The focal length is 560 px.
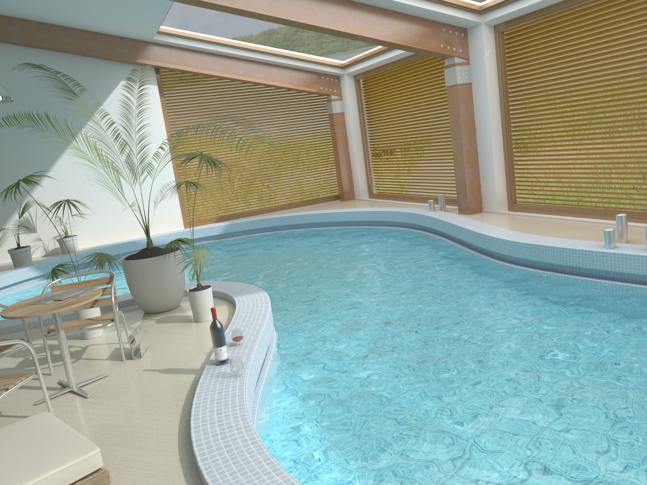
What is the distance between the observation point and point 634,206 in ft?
48.3

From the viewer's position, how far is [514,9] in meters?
8.16

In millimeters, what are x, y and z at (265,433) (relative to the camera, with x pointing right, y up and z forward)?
(-390, -1289, 3779)

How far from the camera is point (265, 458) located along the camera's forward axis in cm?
286

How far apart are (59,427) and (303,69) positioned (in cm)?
1172

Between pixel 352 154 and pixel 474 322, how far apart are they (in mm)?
9167

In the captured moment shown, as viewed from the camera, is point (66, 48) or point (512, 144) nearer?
point (512, 144)

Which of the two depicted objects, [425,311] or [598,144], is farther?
[598,144]

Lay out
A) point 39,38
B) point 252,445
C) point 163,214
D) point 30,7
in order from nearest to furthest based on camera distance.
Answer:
point 252,445 < point 30,7 < point 39,38 < point 163,214

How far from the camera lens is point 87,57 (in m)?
11.8

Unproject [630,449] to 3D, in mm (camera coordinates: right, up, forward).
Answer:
(1679, -1130, 3061)

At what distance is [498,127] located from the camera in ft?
30.1

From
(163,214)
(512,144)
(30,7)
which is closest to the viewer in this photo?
(512,144)

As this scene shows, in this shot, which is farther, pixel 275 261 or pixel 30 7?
pixel 30 7

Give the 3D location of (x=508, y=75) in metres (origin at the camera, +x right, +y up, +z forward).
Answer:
(3.03, 2.74, 9.19)

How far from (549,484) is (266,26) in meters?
18.7

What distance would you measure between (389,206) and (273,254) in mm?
3294

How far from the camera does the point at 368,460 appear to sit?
10.8 ft

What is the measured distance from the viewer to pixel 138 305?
621cm

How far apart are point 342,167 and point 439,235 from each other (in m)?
5.07

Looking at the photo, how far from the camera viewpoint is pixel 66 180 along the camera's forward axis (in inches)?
469

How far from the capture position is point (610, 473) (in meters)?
2.88

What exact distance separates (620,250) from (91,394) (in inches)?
203
